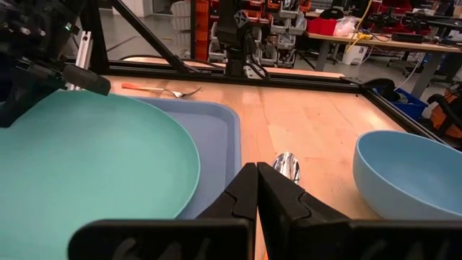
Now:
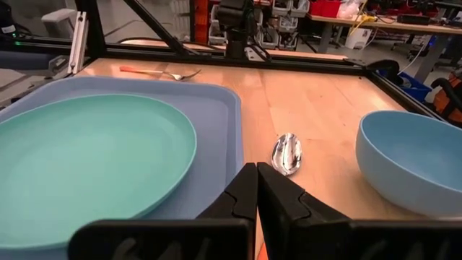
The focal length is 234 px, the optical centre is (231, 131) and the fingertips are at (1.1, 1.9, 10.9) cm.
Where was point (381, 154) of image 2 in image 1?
[377, 175]
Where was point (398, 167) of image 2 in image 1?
[394, 188]
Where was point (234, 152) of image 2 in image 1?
[234, 169]
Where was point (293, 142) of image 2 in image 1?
[291, 161]
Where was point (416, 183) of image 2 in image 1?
[413, 204]
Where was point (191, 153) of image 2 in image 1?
[192, 172]
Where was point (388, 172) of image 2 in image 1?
[385, 193]
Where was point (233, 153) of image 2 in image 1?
[232, 170]
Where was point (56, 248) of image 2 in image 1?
out of view
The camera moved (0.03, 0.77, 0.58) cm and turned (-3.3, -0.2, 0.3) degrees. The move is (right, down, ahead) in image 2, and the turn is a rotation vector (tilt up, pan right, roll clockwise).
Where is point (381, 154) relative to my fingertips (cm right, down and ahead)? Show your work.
In image 1: (377, 175)
Lens distortion: small
With the camera's turn undone = (377, 175) rotated by (3.3, 0.2, -0.3) degrees = (377, 161)
Disparity in y = 161 - 154 = 7 px, too small to triangulate
Estimated depth ≈ 23.9 cm
Right of the camera ≈ 15.5 cm
Down from the camera ≈ 2.4 cm
Offset = (right, down, depth) - fingertips = (15.5, 2.4, 23.9) - (1.1, 1.9, 10.9) = (14.4, 0.5, 13.0) cm
Would the fingertips close on that exact spot? no
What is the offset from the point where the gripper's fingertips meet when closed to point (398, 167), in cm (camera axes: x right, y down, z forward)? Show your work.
In image 1: (394, 188)
Lens distortion: small
With the camera's turn undone = (394, 188) rotated by (3.3, 0.2, -0.3) degrees = (393, 173)
Disparity in y = 173 - 167 = 6 px, too small to triangulate
Estimated depth ≈ 22.6 cm
Right of the camera ≈ 16.3 cm
Down from the camera ≈ 3.5 cm
Offset = (right, down, depth) - fingertips = (16.3, 3.5, 22.6) - (1.1, 1.9, 10.9) = (15.2, 1.6, 11.7) cm
Would the fingertips close on that exact spot? no
